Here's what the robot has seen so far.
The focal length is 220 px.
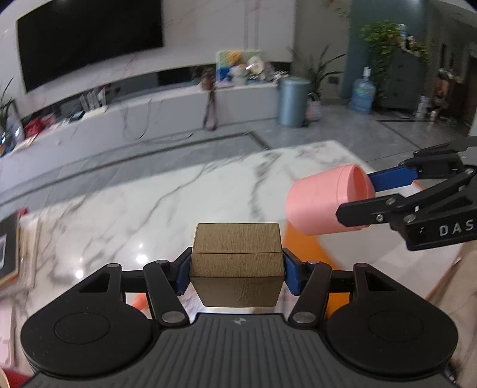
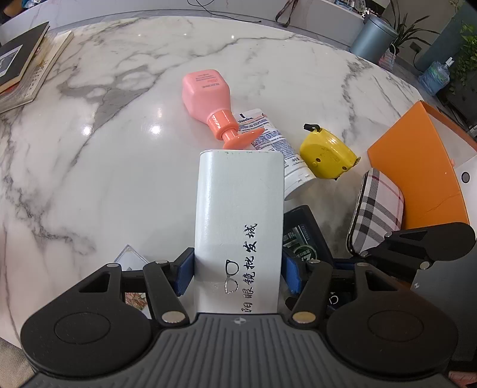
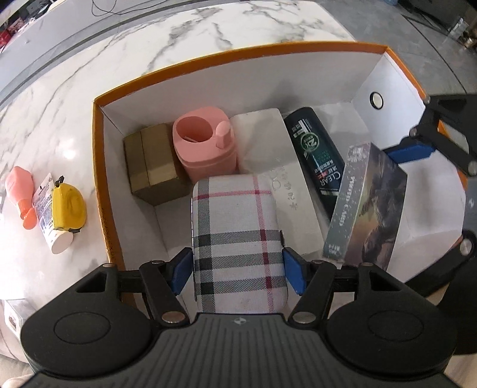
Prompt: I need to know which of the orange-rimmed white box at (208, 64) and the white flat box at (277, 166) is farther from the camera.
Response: the white flat box

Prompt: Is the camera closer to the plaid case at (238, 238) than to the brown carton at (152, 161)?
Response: yes

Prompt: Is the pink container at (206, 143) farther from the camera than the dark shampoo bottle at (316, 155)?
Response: no

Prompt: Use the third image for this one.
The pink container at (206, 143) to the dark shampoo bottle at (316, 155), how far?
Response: 11.5 cm

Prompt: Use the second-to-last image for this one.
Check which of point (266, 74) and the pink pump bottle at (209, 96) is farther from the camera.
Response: point (266, 74)

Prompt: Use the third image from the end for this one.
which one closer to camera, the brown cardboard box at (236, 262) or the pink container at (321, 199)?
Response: the brown cardboard box

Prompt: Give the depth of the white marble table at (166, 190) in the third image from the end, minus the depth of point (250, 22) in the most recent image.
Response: 19.6 cm

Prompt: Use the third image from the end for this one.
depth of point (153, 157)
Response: 142.8 cm

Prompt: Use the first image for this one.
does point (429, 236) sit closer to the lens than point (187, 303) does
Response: yes

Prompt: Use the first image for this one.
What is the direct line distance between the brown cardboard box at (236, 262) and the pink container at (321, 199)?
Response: 8.8 cm

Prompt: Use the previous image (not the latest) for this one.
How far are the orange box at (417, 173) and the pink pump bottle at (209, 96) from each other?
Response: 24.1 cm

